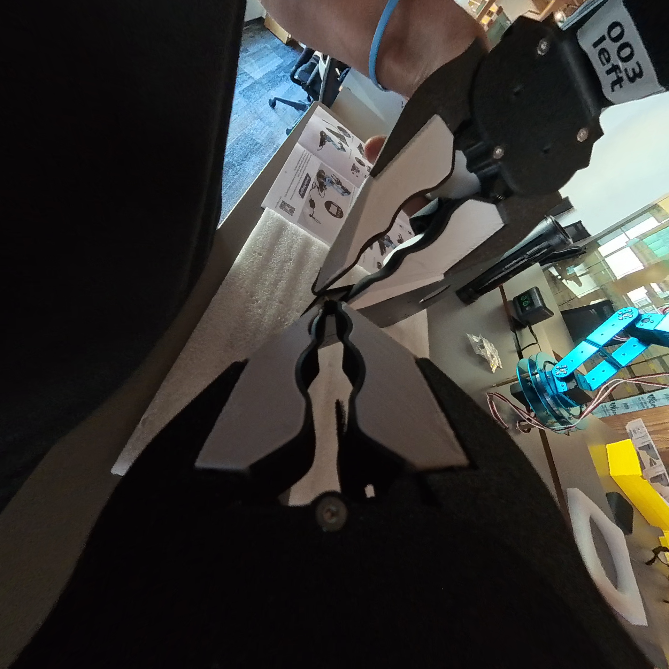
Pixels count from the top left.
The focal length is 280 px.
The camera sees the open booklet at (318,181) at a depth of 45.5 cm.
Seen from the camera, the white foam cutout at (597,561) lies at a depth of 37.2 cm.
Measured from the camera, the yellow box at (626,474) is 114.2 cm away.
The estimated distance from the yellow box at (626,474) to the open booklet at (318,181) is 161.6 cm.
Looking at point (299,341) and point (662,164), the camera sits closer to point (299,341).
